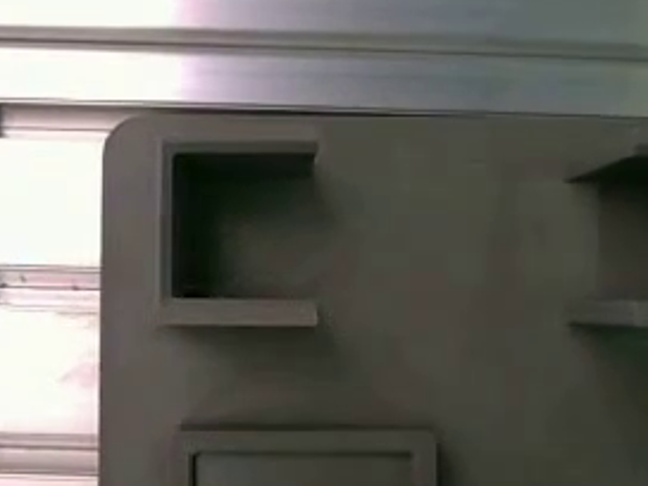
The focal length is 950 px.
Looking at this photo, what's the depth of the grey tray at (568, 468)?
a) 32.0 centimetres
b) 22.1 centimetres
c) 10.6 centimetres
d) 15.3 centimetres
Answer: b)
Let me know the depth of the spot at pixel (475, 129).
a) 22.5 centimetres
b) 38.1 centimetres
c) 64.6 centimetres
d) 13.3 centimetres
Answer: a)
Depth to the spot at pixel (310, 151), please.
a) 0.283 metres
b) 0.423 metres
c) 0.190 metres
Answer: c)
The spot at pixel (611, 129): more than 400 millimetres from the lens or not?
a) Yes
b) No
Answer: b)
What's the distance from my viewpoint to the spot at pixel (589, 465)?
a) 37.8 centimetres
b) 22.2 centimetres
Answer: b)
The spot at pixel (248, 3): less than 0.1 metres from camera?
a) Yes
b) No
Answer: b)
